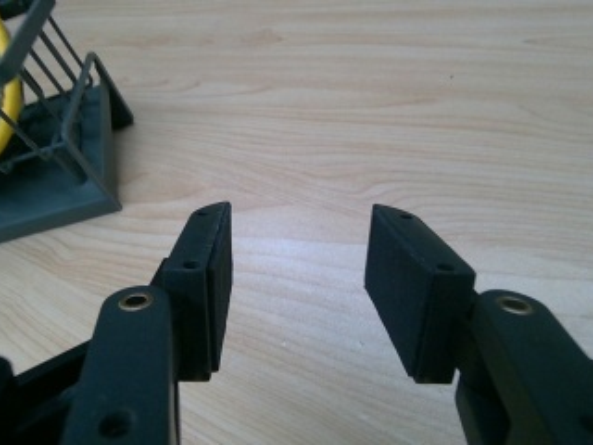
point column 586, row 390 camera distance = 5.5 centimetres
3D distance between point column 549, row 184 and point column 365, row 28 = 18.3 centimetres
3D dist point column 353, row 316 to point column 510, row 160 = 11.4 centimetres
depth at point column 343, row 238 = 20.3 centimetres
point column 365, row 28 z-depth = 30.9 centimetres
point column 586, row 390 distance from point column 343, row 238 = 14.9 centimetres
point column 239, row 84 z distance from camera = 30.1 centimetres
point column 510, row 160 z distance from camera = 21.0 centimetres
